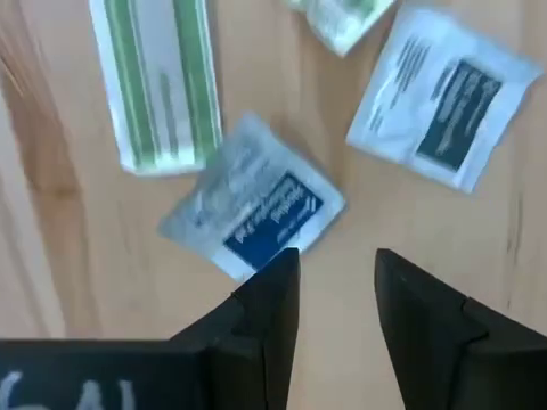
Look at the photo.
Question: Which is further into the scene, point (456, 240) or point (446, 25)?
Answer: point (456, 240)

Question: How far does point (349, 208) lie from the point of view of this shot (inches)? Just the number.
Answer: 5.5

Question: how far away is point (243, 119) from the camera in this shot
[inches] Just the number.
Answer: 5.1

Question: Would point (206, 162) be more than 2.2in from the camera in this shot? Reply YES or NO.
Answer: YES.

